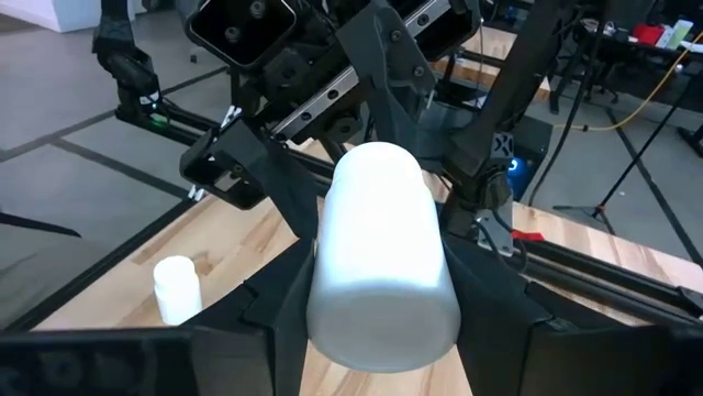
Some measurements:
(1) Quick one: is the bottle at 385,315 under 0.57 inches wide? Reply YES or NO.
Solution: NO.
(2) camera to the bottle at 385,315 distance pls
Solution: That's 3.2 inches.
(3) Along whichever side is longest, how long is the bottle at 385,315?
Solution: I'd guess 2.7 inches.
